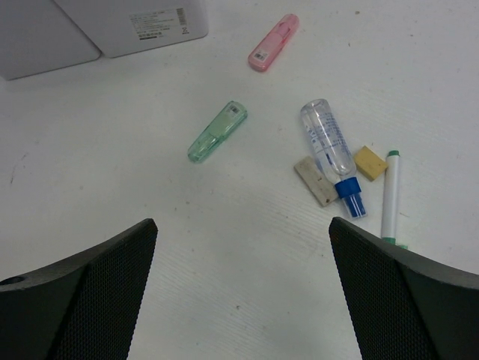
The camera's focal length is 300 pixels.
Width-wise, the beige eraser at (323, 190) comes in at 2 centimetres.
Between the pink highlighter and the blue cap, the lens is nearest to the blue cap.
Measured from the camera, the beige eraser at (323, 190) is 30 centimetres away.
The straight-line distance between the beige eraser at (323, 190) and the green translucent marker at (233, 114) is 13 centimetres.
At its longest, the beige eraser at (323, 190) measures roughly 5 centimetres.
